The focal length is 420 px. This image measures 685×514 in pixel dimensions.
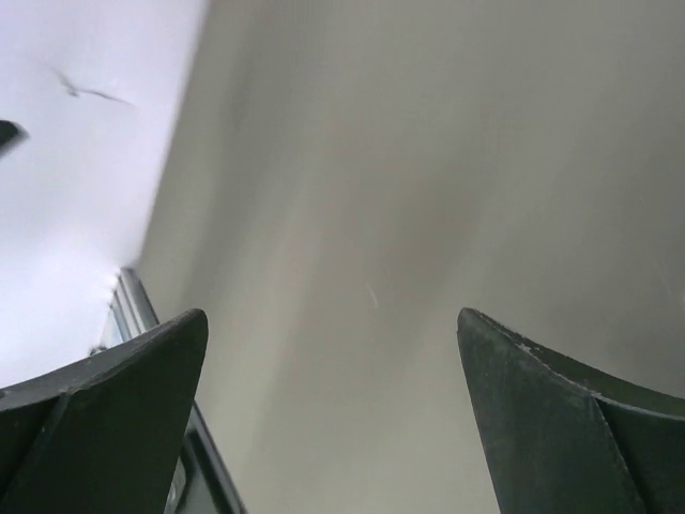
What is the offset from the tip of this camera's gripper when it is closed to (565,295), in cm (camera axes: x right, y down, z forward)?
(9.9, -0.6, 2.8)

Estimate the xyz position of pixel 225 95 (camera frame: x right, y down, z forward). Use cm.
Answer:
(-12.8, -18.0, 45.6)

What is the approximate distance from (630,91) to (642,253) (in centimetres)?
6.5

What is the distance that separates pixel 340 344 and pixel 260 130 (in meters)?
0.222

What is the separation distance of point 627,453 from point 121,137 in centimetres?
68.1

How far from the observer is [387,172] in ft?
0.860

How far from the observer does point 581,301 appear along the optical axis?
0.564 ft

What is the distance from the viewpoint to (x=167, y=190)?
0.562 meters

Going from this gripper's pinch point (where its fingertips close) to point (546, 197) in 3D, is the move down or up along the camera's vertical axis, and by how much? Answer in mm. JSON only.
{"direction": "up", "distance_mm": 48}

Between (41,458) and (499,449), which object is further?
(499,449)

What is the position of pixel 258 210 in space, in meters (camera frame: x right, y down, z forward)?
(-0.075, -0.045, 0.377)

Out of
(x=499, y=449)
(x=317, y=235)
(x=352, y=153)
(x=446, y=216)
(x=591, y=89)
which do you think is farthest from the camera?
(x=317, y=235)

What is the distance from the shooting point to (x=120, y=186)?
632 mm

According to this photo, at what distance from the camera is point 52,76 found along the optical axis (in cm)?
52.6

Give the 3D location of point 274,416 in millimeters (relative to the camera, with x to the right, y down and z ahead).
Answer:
(-53, 122, 328)

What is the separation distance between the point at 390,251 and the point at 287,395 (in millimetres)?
143

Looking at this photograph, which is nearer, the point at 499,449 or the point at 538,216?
the point at 499,449

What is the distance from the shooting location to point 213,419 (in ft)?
1.317

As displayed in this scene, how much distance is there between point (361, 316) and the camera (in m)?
0.267

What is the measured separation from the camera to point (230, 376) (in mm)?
385

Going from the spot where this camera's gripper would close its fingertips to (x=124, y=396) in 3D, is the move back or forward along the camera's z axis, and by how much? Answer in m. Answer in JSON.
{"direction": "back", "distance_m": 0.057}

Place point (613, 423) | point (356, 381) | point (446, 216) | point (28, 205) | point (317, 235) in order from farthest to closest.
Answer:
1. point (28, 205)
2. point (317, 235)
3. point (356, 381)
4. point (446, 216)
5. point (613, 423)

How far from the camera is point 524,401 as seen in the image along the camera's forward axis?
0.097 metres

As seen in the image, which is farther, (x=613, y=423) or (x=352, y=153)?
(x=352, y=153)

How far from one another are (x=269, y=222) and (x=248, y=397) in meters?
0.151

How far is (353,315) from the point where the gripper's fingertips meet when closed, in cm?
12.4

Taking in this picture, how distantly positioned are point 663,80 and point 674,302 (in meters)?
0.084
